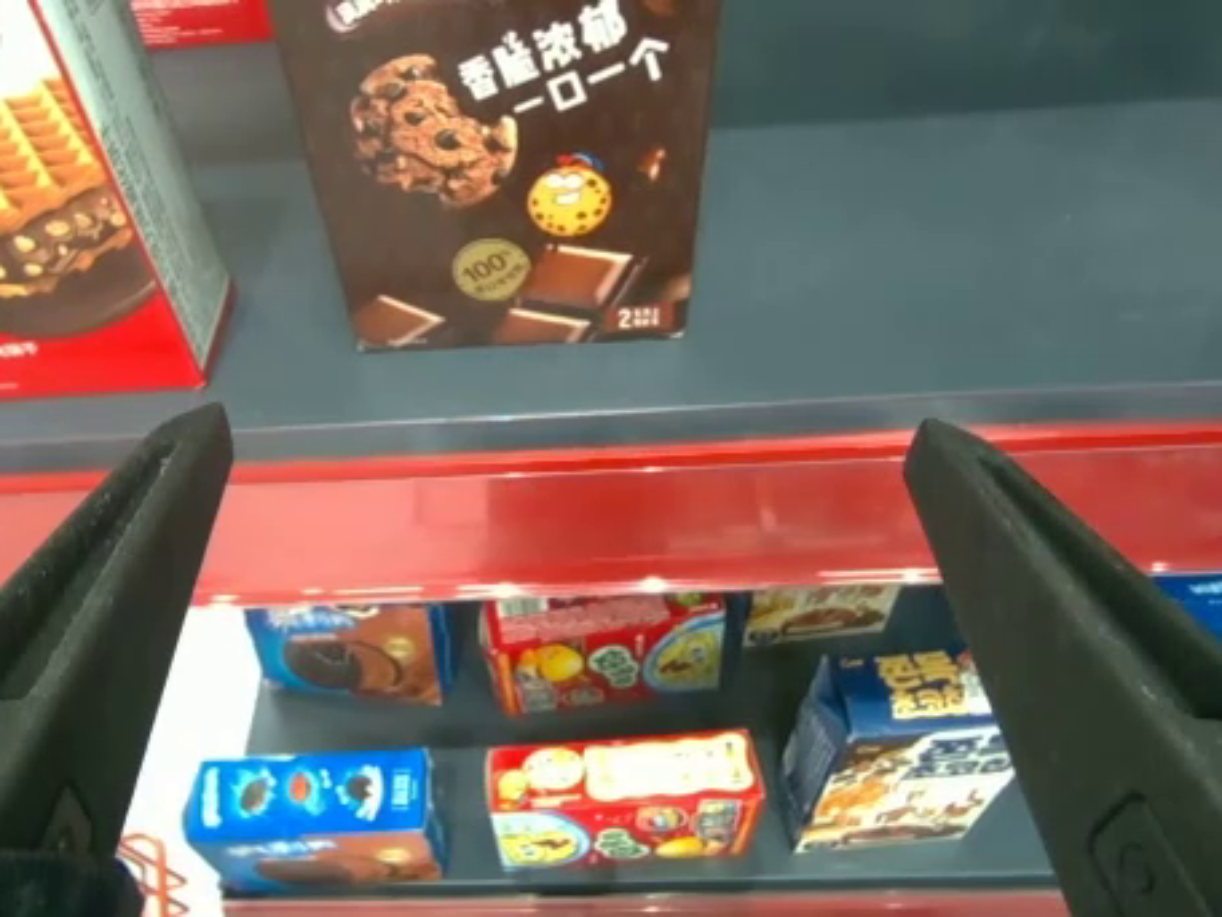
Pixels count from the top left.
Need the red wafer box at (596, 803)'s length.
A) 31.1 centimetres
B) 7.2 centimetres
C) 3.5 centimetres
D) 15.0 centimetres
D

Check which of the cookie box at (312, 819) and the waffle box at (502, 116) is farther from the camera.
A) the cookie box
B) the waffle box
A

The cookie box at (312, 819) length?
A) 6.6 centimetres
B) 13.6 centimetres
B

